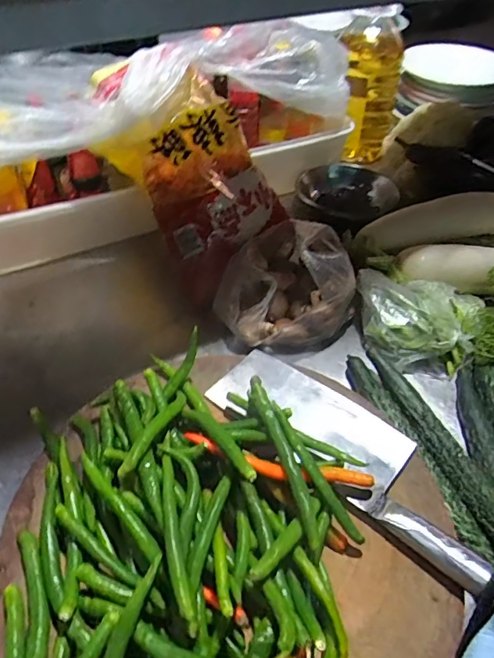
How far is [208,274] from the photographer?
842mm

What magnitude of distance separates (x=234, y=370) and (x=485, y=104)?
1.171 m

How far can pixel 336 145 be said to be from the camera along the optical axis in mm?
1057

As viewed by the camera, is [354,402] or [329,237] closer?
[354,402]

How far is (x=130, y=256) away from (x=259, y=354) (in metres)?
0.371

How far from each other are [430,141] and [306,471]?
910 mm

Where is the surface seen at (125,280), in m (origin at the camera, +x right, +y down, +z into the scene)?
(-0.220, -0.089, 0.890)

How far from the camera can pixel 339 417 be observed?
0.591 metres

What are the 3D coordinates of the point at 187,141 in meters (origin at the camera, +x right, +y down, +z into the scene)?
(-0.097, -0.305, 0.796)

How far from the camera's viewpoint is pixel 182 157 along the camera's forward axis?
30.86 inches

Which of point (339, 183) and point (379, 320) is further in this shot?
point (339, 183)

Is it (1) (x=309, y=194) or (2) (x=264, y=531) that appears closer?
(2) (x=264, y=531)

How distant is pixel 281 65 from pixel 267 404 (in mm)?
743

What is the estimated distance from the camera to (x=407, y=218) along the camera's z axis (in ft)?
2.913

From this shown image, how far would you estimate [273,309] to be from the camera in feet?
2.557

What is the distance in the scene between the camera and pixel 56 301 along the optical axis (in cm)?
87.5

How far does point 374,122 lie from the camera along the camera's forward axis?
1.194m

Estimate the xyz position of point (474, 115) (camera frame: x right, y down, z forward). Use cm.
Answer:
(58.4, -54.8, 125.8)

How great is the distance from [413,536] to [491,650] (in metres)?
0.198

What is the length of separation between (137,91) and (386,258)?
49.7cm

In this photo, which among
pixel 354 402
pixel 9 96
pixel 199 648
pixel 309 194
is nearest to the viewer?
pixel 199 648

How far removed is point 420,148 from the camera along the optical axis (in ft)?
3.298

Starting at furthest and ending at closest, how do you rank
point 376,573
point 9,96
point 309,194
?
point 309,194 → point 9,96 → point 376,573
